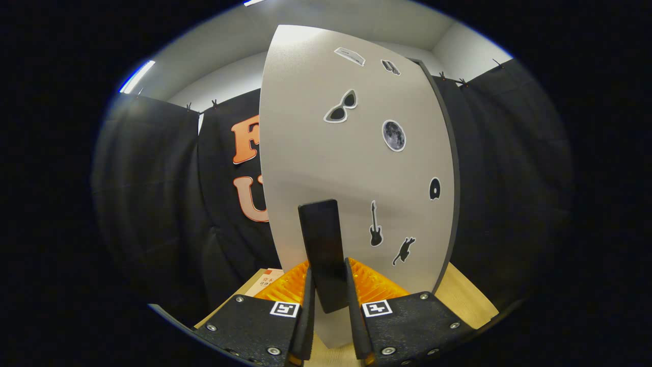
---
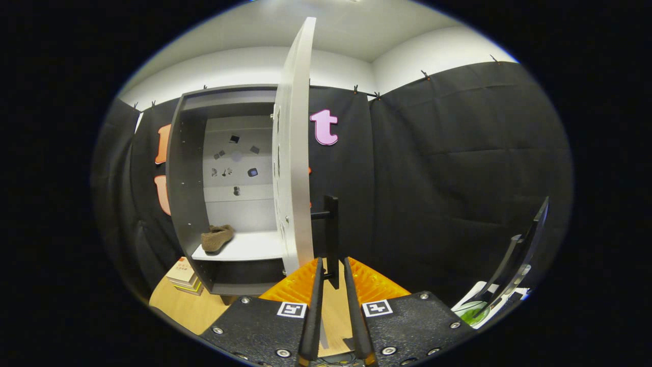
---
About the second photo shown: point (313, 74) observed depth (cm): 93.9
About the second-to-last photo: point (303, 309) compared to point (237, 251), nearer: point (303, 309)
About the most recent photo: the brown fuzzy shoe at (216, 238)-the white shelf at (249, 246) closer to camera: brown fuzzy shoe
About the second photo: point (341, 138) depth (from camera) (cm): 96.1
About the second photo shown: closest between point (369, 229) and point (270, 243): point (270, 243)
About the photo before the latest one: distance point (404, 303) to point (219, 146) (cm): 108.6
